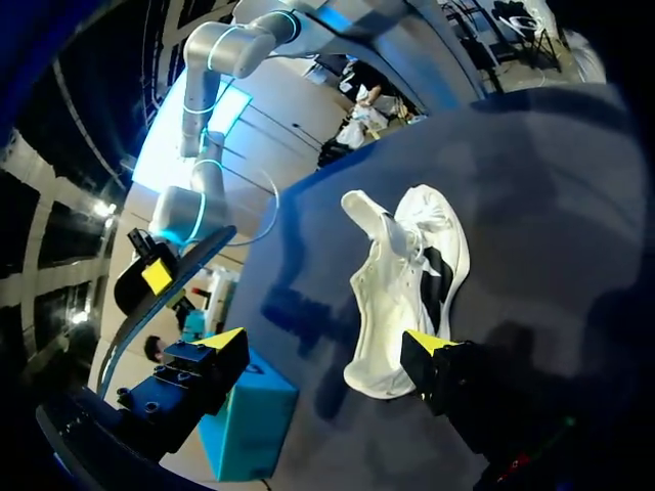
**depth from camera for the point at <243, 271>
In m, please.**
The depth is 0.961 meters.

**Depth reading at the point at <494, 304> (m)?**
Roughly 0.193 meters.

**Between the point at <341, 305> and the point at <285, 299>, how much farther out is the latter (m)?**
The point at <285, 299> is farther by 0.166 meters.

**Answer this for the image: the point at <250, 101> closer to the camera than the point at <316, 385>?**
Nope

**how far away is the point at <384, 71> from the camera in this shot
In m, please.**
It's about 0.575 meters away.

**how far the point at <384, 71> from the point at <250, 101>
In m, please.**
My estimate is 1.140 meters.

